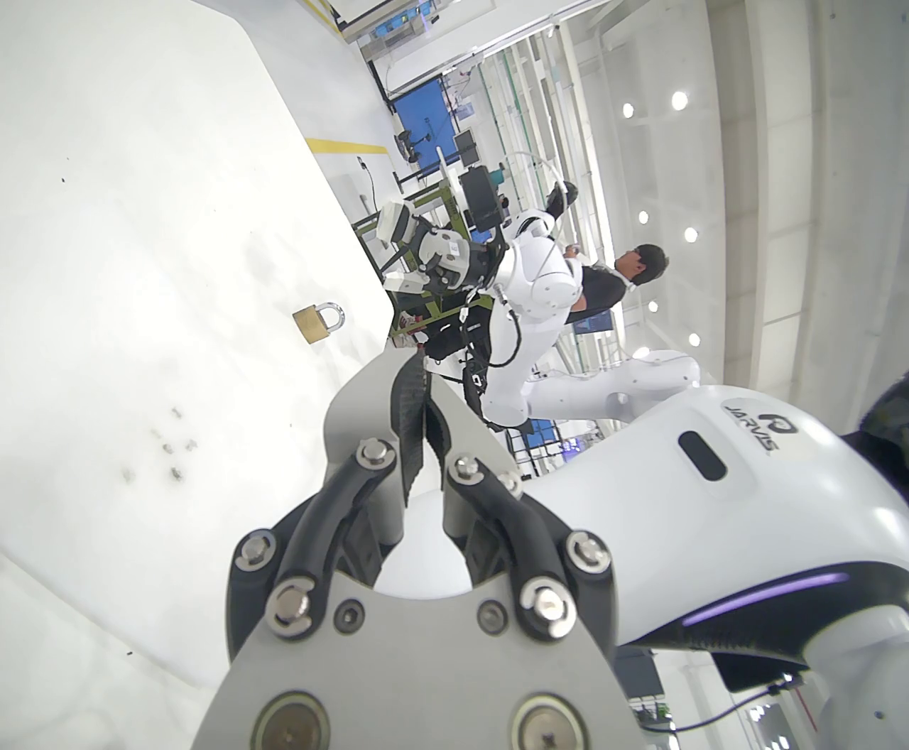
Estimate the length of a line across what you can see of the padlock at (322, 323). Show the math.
True size: about 4.4 cm
Opposite edges: (314, 304), (328, 336)
Size in the image = sqrt((328 - 314)^2 + (336 - 304)^2) = 35 px
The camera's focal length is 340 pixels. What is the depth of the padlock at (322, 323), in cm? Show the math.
Distance from the camera = focal length * true size / size in the image = 340 * 4.4 / 35 = 42.7 cm
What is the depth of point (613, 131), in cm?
452.9
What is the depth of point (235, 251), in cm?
36.8
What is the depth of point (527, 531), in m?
0.073
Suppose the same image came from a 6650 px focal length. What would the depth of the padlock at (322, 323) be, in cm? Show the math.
Distance from the camera = focal length * true size / size in the image = 6650 * 4.4 / 35 = 836.0 cm
